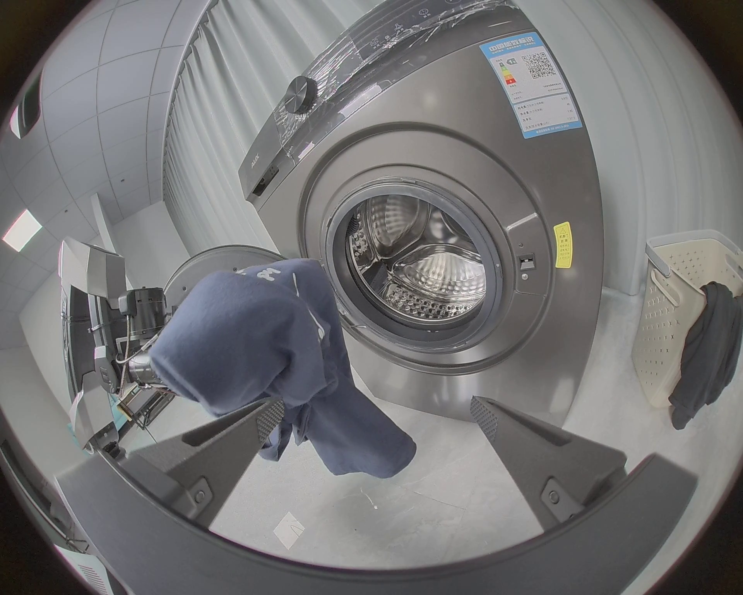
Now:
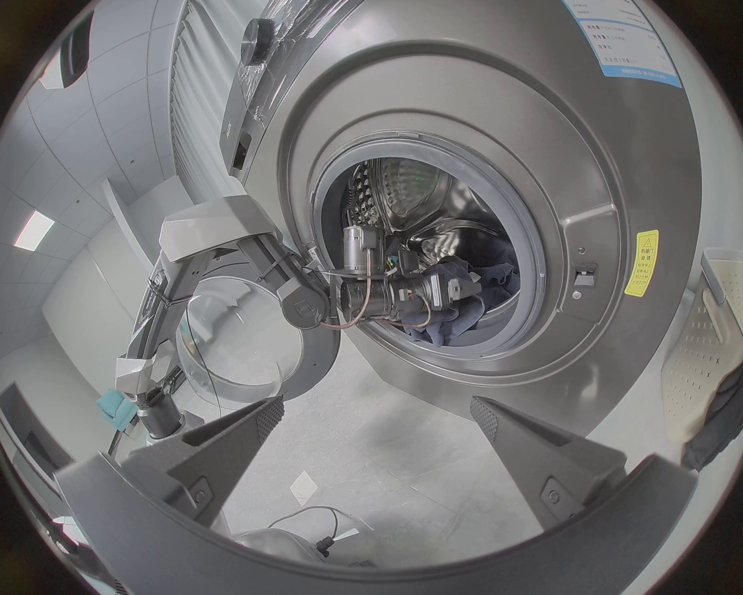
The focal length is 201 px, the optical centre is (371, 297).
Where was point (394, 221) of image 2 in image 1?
[381, 250]
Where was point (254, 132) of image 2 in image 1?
[283, 167]
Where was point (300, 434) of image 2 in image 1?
[293, 457]
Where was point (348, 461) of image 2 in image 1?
[348, 477]
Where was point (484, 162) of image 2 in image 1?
[454, 197]
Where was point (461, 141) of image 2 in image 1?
[441, 185]
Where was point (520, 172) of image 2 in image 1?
[476, 202]
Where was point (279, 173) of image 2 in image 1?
[300, 202]
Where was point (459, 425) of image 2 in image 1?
[452, 427]
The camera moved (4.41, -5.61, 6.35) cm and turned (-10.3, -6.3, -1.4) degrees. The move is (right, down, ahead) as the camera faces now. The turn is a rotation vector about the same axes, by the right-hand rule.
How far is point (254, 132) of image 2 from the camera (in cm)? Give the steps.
Same point in image 1: (283, 167)
Lens distortion: too large to triangulate
Estimated depth ≈ 20.8 cm
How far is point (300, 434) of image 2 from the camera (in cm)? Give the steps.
Same point in image 1: (293, 457)
Lens distortion: too large to triangulate
Estimated depth ≈ 65.0 cm
